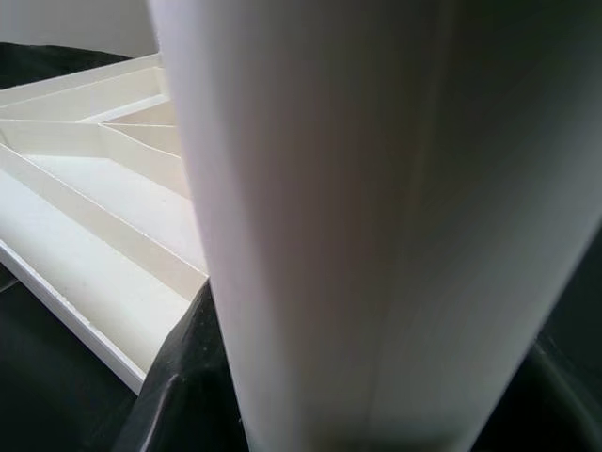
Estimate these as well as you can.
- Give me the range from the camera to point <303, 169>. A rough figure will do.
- about 47 millimeters
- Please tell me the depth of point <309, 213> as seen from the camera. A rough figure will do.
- about 49 millimeters
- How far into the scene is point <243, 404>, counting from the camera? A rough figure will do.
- about 63 millimeters
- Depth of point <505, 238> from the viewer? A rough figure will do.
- about 49 millimeters
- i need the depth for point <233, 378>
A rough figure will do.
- about 62 millimeters
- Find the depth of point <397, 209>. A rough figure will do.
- about 47 millimeters
